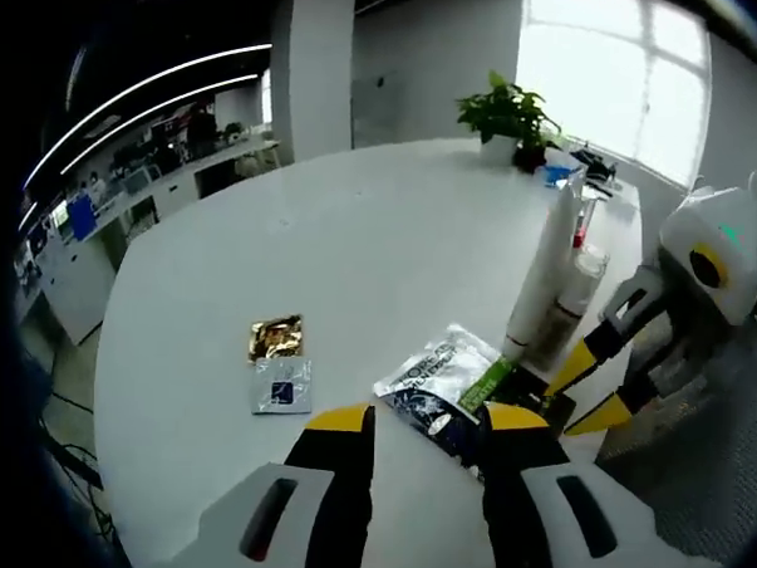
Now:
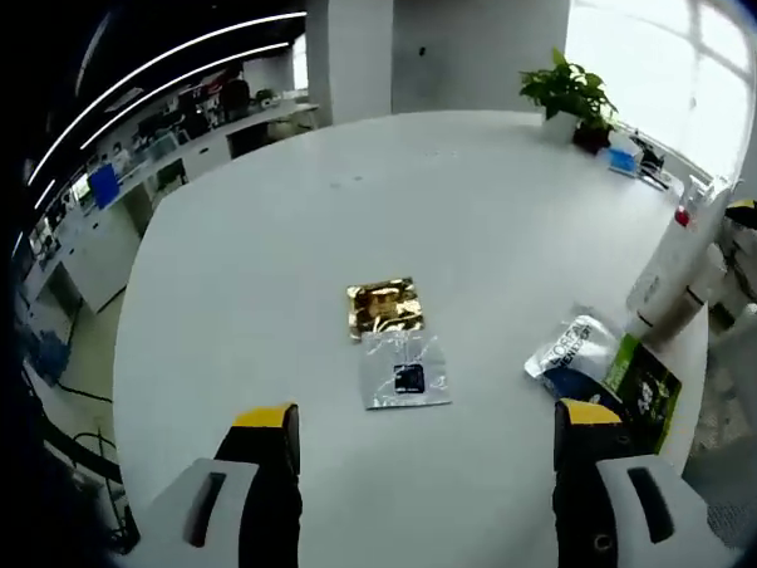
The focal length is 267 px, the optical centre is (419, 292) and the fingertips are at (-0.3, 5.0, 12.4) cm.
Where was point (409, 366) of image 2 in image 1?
[282, 383]
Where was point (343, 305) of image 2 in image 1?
[247, 338]
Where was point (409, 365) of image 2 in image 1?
[283, 382]
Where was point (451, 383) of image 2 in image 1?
[312, 397]
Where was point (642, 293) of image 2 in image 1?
[512, 314]
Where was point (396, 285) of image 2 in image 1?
[286, 321]
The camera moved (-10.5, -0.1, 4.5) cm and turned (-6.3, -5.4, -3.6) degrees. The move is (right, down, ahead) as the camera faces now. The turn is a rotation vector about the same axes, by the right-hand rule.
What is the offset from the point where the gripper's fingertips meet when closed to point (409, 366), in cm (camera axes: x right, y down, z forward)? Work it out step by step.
Match in image 1: (282, 383)
Lens distortion: too large to triangulate
Estimated depth ≈ 19.4 cm
Right of the camera = (x - centre x) × depth / focal length = (409 - 419) × 19.4 / 267 = -0.7 cm
Down from the camera = (y - centre y) × depth / focal length = (366 - 292) × 19.4 / 267 = 5.4 cm
Offset = (right, down, depth) - fingertips = (-0.7, 5.4, 19.4) - (-0.3, 5.0, 12.4) = (-0.4, 0.4, 7.0) cm
Is that point where the fingertips would close? no
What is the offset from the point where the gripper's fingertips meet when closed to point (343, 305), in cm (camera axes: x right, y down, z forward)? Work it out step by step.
Match in image 1: (247, 338)
Lens distortion: too large to triangulate
Estimated depth ≈ 23.4 cm
Right of the camera ≈ -6.9 cm
Down from the camera ≈ 1.2 cm
Offset = (right, down, depth) - fingertips = (-6.9, 1.2, 23.4) - (-0.3, 5.0, 12.4) = (-6.6, -3.8, 11.0) cm
Is that point where the fingertips would close? no
